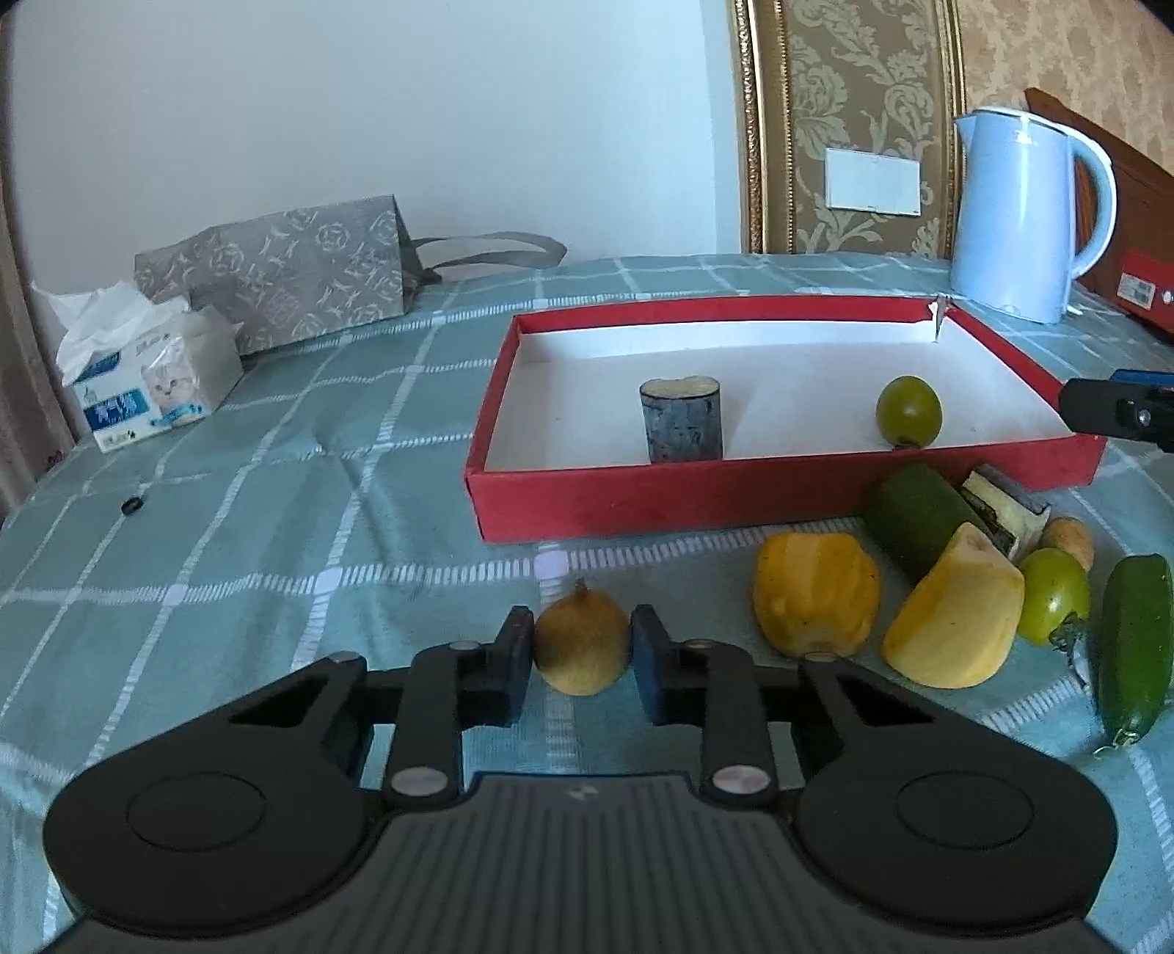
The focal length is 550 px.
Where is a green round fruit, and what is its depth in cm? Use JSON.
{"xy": [907, 405], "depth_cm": 22.9}
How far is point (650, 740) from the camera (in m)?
0.140
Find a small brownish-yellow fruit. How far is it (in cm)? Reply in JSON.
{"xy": [580, 634], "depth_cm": 13.7}
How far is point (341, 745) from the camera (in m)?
0.072
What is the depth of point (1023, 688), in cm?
12.8
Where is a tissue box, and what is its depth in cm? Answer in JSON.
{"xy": [173, 376], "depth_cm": 32.8}
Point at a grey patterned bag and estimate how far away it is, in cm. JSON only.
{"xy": [303, 273], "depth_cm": 43.2}
